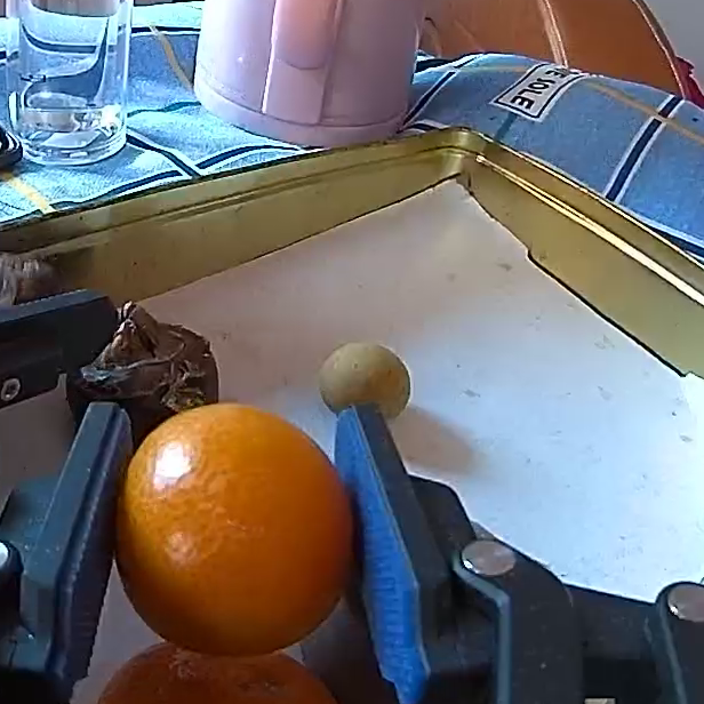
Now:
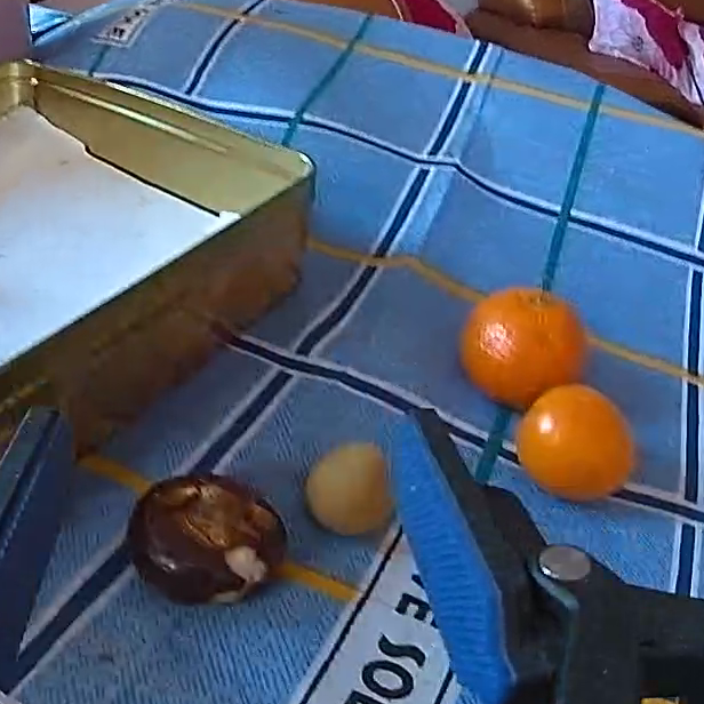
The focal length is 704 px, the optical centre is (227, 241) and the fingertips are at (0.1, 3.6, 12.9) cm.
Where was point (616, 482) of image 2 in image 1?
out of view
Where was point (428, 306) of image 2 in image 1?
out of view
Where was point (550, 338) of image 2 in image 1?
out of view
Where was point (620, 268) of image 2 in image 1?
out of view
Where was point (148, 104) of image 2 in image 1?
[633, 230]
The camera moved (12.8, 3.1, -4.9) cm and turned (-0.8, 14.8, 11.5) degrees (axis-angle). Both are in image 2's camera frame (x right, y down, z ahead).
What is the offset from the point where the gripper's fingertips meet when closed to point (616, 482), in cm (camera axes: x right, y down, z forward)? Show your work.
Match in image 1: out of view, so can't triangulate
Depth by eye ≈ 18.6 cm
Right of the camera ≈ 12.1 cm
Down from the camera ≈ 7.5 cm
Offset = (right, down, depth) - fingertips = (12.1, 7.5, 18.6) - (0.1, 3.6, 12.9) = (12.0, 3.9, 5.7) cm
Between the fingers? no
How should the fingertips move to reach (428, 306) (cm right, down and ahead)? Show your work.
Match in image 1: out of view, so can't triangulate
Depth by eye ≈ 27.9 cm
Right of the camera ≈ 8.2 cm
Down from the camera ≈ 2.7 cm
Offset = (right, down, depth) - fingertips = (8.2, 2.7, 27.9) - (0.1, 3.6, 12.9) = (8.1, -0.9, 15.0) cm
Between the fingers? no
